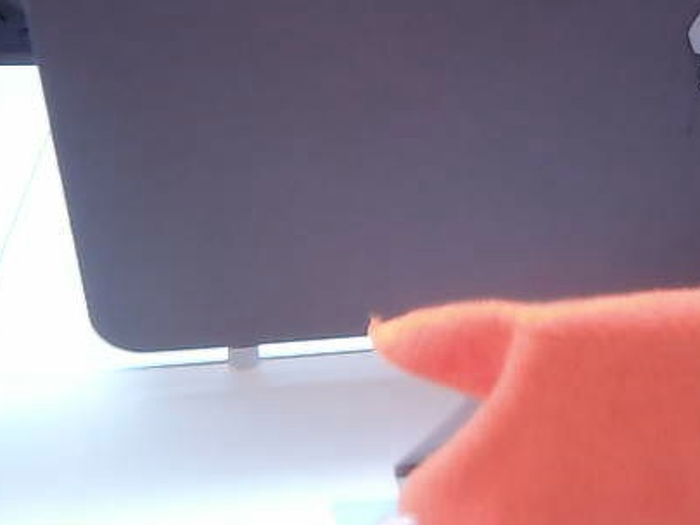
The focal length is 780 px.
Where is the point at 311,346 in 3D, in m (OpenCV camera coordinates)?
(-0.030, 0.067, 0.622)

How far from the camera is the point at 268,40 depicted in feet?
1.53

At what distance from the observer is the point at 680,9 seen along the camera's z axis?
49.3 cm

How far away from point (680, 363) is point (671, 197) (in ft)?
1.10

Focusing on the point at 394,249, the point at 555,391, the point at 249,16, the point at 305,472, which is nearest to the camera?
the point at 555,391

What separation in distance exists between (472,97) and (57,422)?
351 mm

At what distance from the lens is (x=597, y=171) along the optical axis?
1.802 feet

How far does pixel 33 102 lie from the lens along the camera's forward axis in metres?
1.05

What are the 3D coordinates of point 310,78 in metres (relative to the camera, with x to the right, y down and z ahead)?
(-0.024, -0.111, 0.481)

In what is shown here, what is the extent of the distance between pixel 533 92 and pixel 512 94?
0.01m

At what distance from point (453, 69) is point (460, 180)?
0.257 ft

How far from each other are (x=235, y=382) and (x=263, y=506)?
0.403 ft

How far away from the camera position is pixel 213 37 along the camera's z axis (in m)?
0.46

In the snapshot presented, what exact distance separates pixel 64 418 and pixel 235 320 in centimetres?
13.1

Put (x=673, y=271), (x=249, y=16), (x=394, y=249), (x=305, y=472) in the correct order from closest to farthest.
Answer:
(x=249, y=16) < (x=305, y=472) < (x=394, y=249) < (x=673, y=271)

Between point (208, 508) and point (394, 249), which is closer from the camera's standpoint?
point (208, 508)

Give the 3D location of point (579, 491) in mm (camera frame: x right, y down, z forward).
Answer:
(83, 83, 277)

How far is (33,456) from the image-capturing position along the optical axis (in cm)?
51.5

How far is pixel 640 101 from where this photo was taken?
52.4 cm

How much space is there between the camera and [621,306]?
273mm

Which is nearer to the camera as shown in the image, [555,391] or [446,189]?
[555,391]

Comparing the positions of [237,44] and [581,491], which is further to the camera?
[237,44]

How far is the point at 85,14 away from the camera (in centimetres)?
44.4
